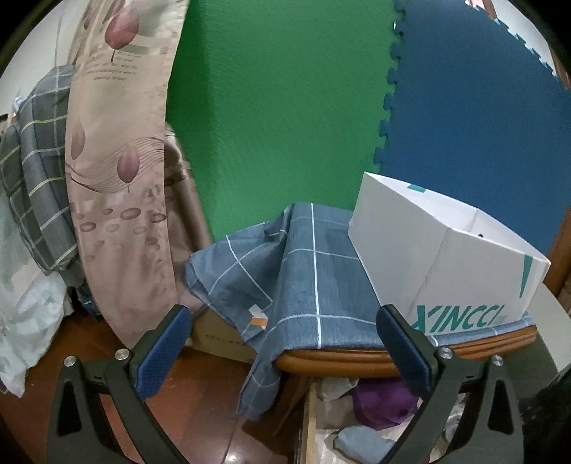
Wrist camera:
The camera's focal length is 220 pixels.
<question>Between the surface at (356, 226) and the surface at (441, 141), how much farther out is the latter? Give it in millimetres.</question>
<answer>100mm</answer>
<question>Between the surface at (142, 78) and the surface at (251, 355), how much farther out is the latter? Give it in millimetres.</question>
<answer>264mm</answer>
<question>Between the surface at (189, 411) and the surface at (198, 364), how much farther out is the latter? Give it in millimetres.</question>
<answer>148mm</answer>
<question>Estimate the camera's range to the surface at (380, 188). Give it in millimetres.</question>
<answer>245mm</answer>
